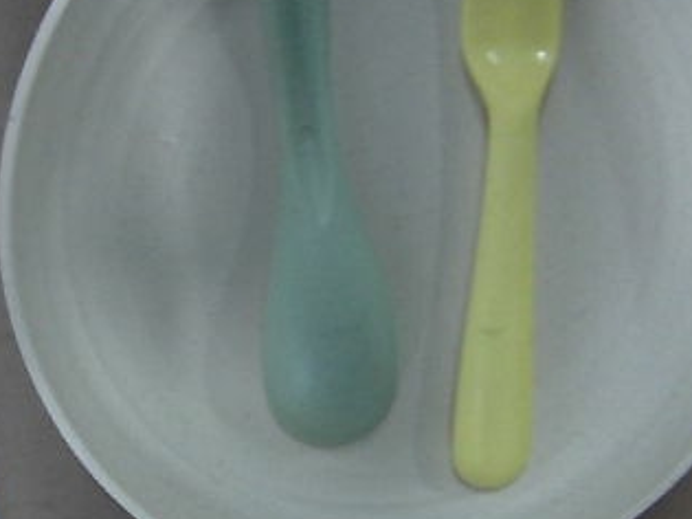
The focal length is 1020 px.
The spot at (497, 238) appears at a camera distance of 259 mm.
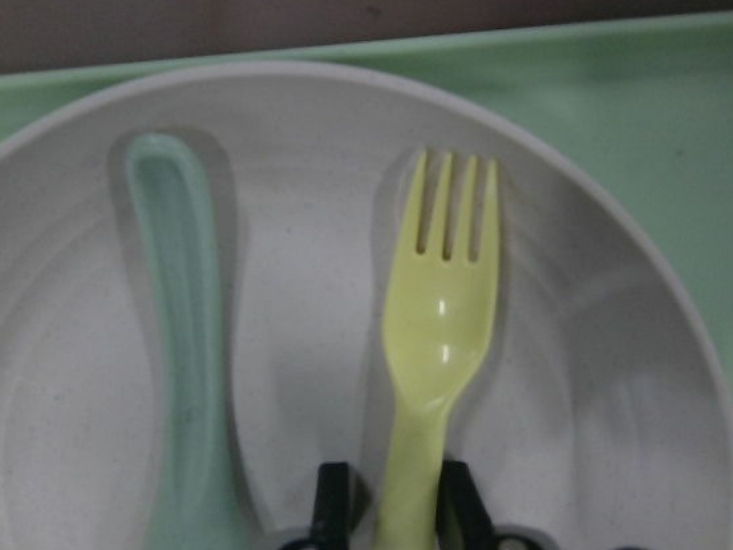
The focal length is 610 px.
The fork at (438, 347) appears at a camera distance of 142 mm.
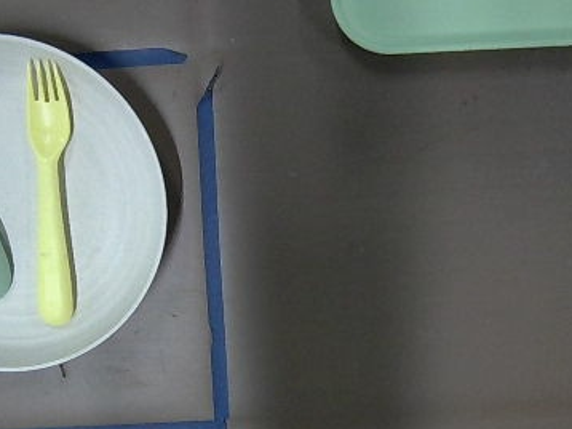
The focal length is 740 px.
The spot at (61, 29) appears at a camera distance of 428 mm.
